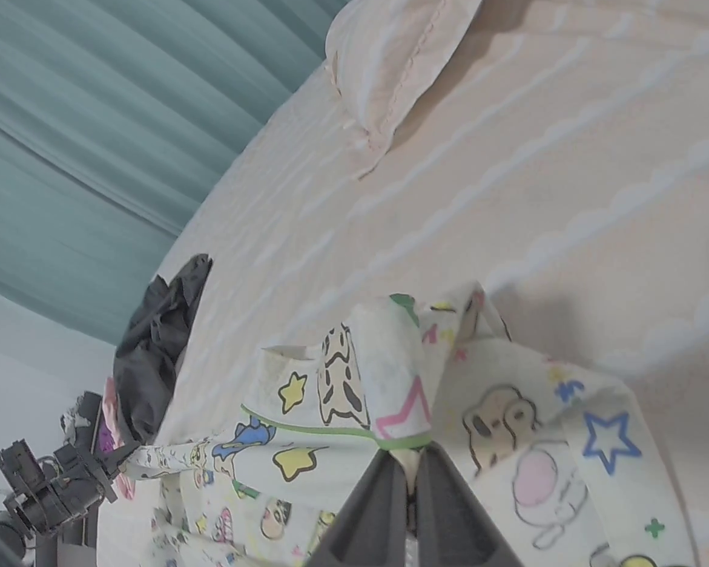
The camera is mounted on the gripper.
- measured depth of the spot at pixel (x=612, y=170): 5.5 in
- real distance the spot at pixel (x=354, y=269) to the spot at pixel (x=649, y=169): 9.1 in
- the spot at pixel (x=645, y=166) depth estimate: 4.9 in
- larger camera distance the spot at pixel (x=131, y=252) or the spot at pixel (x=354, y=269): the spot at pixel (x=131, y=252)
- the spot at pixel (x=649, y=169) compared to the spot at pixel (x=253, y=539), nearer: the spot at pixel (x=649, y=169)
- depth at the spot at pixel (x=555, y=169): 6.7 in
